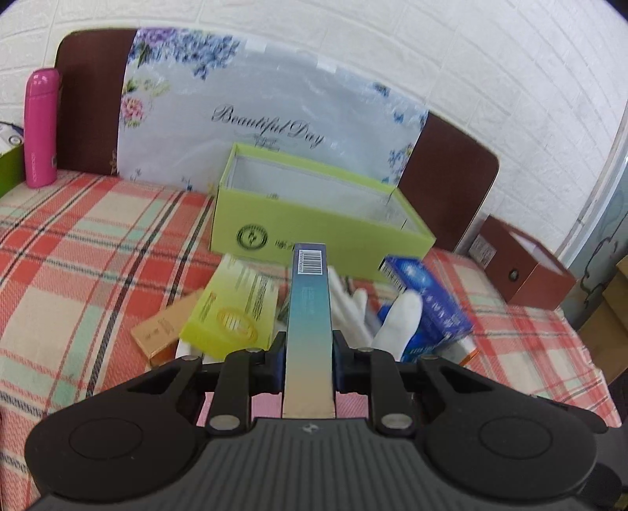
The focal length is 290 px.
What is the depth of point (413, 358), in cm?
26.0
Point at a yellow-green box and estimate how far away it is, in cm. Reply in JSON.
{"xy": [232, 311], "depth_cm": 22.1}
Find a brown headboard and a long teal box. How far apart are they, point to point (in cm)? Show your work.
Brown headboard: at (448, 177), depth ~ 48.8 cm
Long teal box: at (308, 311), depth ~ 13.2 cm
Difference in the image plane ~ 32.1 cm
Depth difference = 48.8 - 13.2 = 35.6 cm
Distance = sqrt(difference in the image plane**2 + depth difference**2) = sqrt(32.1**2 + 35.6**2) = 47.9 cm
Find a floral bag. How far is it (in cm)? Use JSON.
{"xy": [255, 106], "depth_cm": 37.7}
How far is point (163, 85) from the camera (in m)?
0.33
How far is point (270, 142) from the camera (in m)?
0.42
